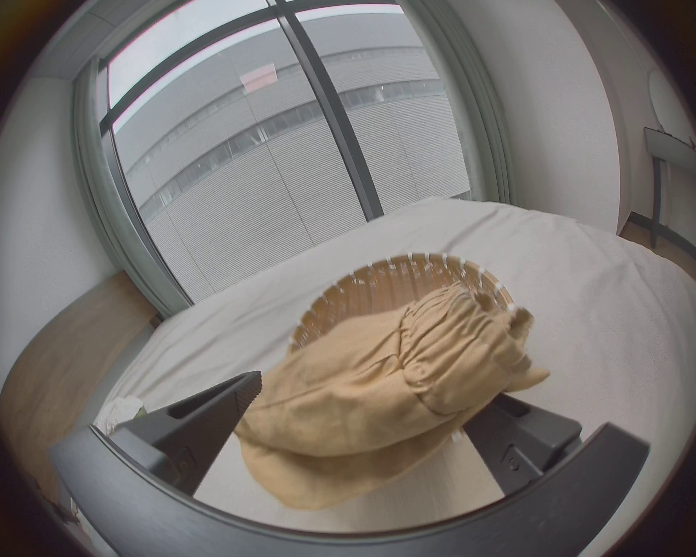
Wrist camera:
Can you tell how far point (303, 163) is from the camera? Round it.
approx. 93 cm

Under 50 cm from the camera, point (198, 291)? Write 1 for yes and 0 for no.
0

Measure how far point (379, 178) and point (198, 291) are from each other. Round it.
approx. 133 cm

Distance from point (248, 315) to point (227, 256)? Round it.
approx. 68 cm

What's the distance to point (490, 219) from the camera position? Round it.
approx. 49 cm

